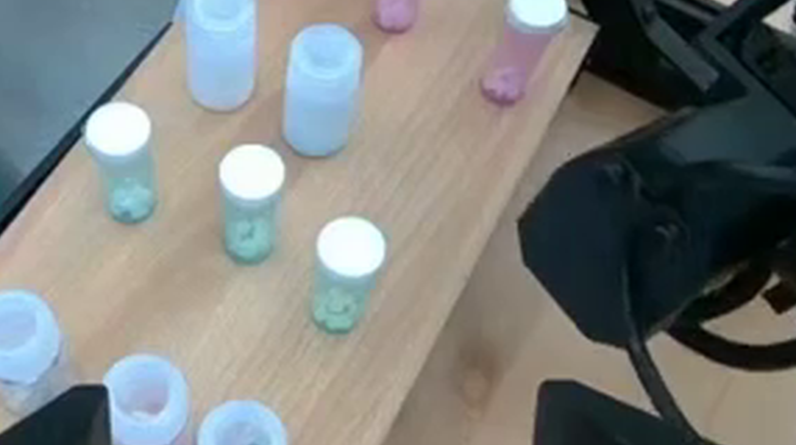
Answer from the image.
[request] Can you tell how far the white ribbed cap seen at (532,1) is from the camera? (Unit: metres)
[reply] Approximately 0.414 metres
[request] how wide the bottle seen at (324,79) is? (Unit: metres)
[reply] Approximately 0.032 metres
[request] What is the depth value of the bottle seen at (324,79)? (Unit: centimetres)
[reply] Approximately 40.0 centimetres
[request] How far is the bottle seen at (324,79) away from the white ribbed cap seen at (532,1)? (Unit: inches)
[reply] Approximately 4.2 inches
